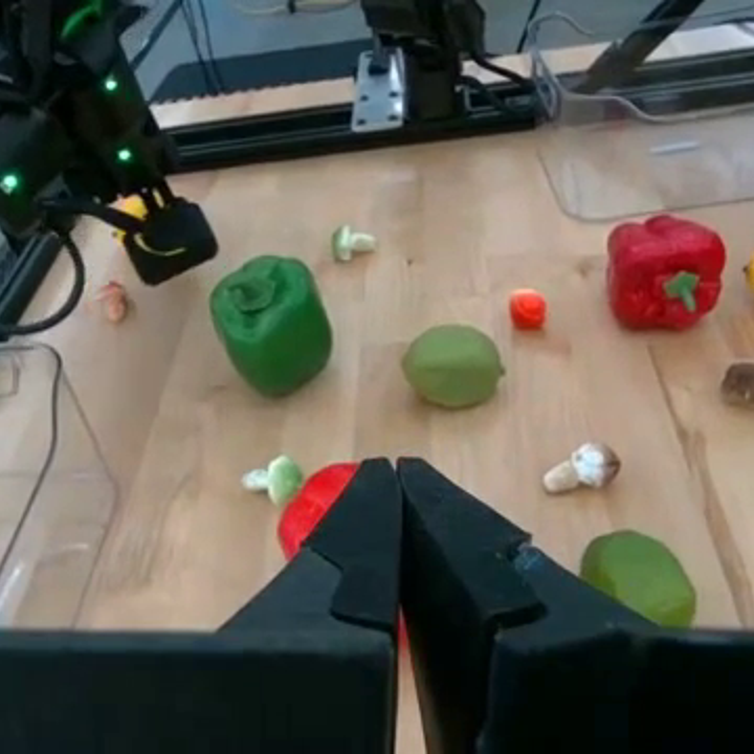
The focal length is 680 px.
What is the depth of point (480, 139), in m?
0.660
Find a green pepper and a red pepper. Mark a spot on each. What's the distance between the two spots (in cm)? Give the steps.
Green pepper: at (269, 313), depth: about 42.1 cm
Red pepper: at (664, 252), depth: about 41.5 cm
Offset across the image: about 24.6 cm
Depth offset = 42.1 - 41.5 = 0.6 cm
Distance = sqrt(offset across the image^2 + depth offset^2) = sqrt(24.6^2 + 0.6^2) = 24.6 cm
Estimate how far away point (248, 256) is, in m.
0.592
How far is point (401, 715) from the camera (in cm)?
31.0
